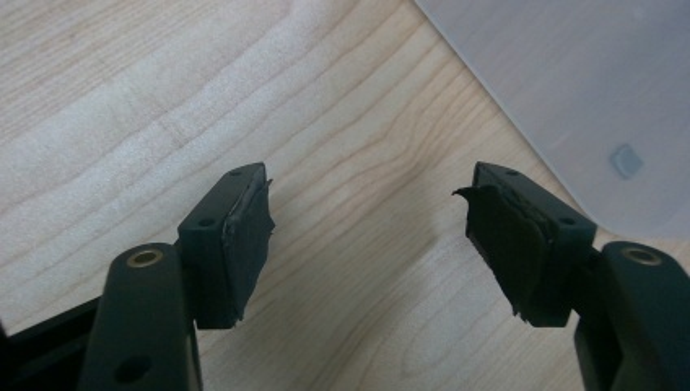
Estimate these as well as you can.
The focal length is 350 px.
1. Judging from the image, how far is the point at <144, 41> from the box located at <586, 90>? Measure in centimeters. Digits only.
15.9
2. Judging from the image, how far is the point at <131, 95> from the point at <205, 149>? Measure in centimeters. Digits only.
2.8
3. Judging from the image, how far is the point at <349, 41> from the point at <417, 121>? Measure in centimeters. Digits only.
3.6
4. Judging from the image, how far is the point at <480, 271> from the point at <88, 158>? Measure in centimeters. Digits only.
12.8
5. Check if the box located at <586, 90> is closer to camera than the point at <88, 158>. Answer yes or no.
No
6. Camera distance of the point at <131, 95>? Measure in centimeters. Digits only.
10.9
